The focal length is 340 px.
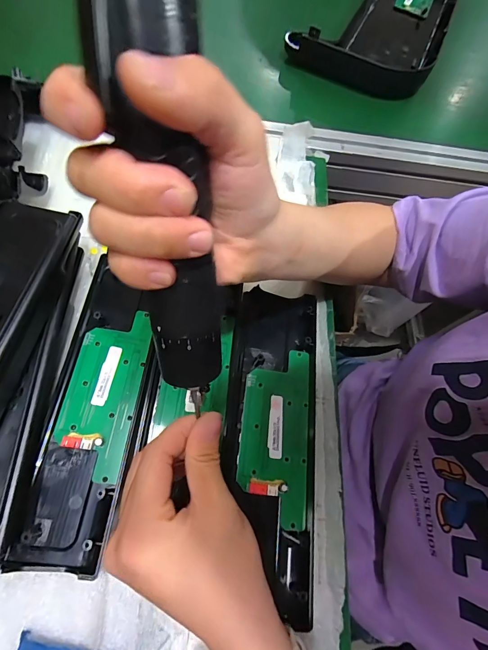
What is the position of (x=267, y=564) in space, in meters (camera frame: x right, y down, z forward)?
(0.017, 0.173, 0.246)

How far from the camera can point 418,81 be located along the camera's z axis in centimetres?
47.3

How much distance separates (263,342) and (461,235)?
0.181 m

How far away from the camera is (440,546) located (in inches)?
9.04

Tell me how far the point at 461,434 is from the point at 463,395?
0.087 feet

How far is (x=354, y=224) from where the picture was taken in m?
0.271

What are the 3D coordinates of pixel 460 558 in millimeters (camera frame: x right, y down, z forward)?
(137, 148, 215)

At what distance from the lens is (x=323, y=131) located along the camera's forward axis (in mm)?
445

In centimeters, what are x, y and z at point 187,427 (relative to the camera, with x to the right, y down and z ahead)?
(-3.3, 6.0, 19.9)

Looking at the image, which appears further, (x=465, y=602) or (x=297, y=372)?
(x=297, y=372)

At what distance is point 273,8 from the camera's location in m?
0.764

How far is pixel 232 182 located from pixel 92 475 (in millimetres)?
225

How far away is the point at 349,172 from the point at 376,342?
84.5 cm

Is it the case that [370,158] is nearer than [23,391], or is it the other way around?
[23,391]

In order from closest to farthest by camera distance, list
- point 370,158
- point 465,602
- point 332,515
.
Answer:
point 465,602 < point 332,515 < point 370,158

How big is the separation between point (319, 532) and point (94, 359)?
0.737ft

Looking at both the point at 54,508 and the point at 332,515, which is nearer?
the point at 54,508

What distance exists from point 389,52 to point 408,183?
23.9 cm

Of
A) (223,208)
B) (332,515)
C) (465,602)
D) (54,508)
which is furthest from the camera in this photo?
(332,515)

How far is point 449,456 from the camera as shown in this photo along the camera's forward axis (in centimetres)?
23.6

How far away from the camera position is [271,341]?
1.029ft

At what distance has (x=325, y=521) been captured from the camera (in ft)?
0.874

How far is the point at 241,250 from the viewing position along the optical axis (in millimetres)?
173
